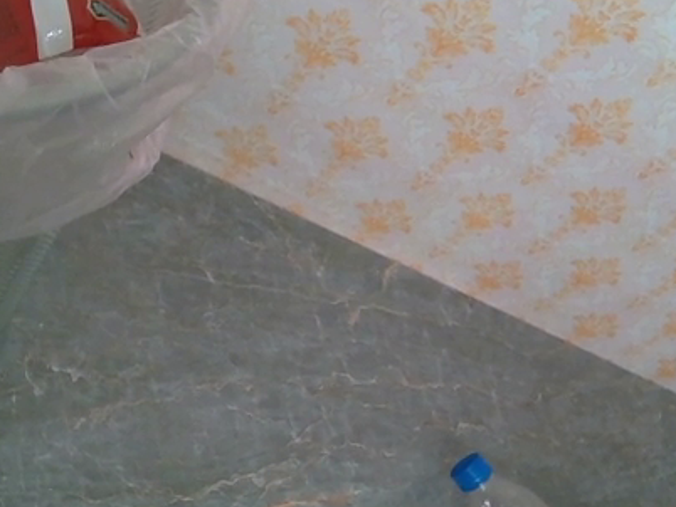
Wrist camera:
Say the depth of pixel (434, 274). (Unit: cm) -> 67.7
distance camera pixel (303, 346)
(Unit: cm) -> 53.8
Give the depth of pixel (162, 34) relative to the camera. (Unit: cm) -> 20.6
camera to pixel (39, 408) distance pls
(Unit: cm) -> 39.7
What is the depth value of pixel (429, 202)? (Unit: cm) -> 60.3
How much distance separates the camera from pixel (619, 444)? (Unit: cm) -> 70.7
Estimate the distance between the camera and pixel (621, 182). (Unit: cm) -> 57.1
